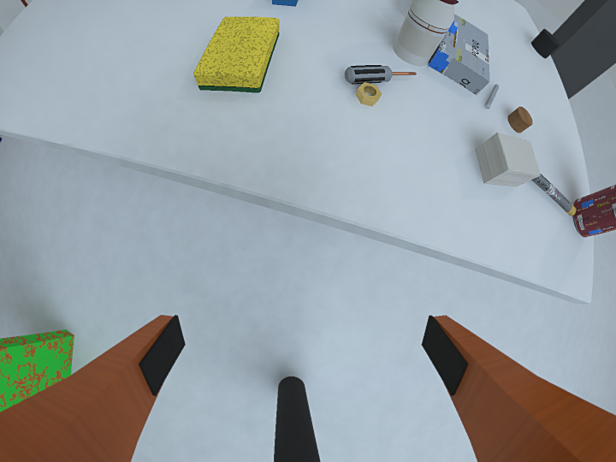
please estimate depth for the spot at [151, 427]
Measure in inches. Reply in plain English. From where the picture was taken, the spot at [151, 427] is about 27.0 in away.
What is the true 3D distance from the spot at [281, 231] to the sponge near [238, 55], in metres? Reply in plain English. The Euclidean distance from the spot at [281, 231] to the sponge near [238, 55] measures 0.701 m.
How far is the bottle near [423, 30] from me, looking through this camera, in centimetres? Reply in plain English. The distance between the lens and the bottle near [423, 30] is 18.7 cm.
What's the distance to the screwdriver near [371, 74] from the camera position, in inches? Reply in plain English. From the viewpoint of this photo, the screwdriver near [371, 74] is 8.2 in away.
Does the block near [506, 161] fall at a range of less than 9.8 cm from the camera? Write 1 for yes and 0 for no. 0
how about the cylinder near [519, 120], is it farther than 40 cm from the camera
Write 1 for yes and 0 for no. 0
